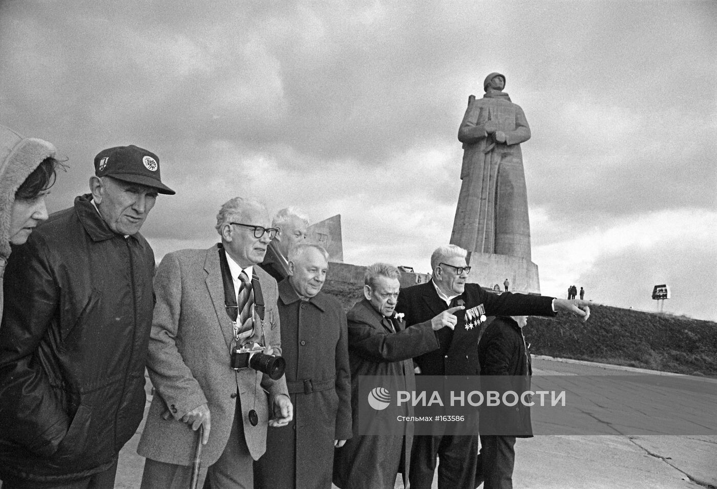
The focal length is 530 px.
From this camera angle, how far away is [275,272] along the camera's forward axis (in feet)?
11.2

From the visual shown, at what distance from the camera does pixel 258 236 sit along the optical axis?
257 cm

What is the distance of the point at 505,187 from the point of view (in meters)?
17.4

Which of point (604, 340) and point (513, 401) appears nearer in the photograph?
point (513, 401)

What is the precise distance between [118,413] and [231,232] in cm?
96

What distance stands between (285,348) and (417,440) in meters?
1.33

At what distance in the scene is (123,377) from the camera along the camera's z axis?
201 centimetres

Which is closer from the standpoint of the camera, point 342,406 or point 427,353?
point 342,406

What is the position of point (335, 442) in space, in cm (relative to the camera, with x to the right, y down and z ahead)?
(-13, 111, 299)

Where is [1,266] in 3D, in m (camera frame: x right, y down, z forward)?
(-1.10, 0.07, 1.64)

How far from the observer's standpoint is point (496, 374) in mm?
3854

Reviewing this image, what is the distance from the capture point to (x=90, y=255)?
1956 millimetres

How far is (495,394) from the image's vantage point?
383 cm

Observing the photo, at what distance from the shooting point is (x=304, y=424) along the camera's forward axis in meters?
2.80

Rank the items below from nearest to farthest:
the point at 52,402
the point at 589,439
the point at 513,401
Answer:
the point at 52,402 → the point at 513,401 → the point at 589,439

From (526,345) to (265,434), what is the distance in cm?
234

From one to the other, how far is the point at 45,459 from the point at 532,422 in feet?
18.2

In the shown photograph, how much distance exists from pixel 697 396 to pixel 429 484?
8.53 metres

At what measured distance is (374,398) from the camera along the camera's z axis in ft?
10.4

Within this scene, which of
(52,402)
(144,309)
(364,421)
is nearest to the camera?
(52,402)

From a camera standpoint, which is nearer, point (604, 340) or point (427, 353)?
point (427, 353)

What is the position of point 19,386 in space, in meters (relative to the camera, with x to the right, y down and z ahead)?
(-1.06, 0.45, 1.67)

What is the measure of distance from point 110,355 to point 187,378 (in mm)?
394
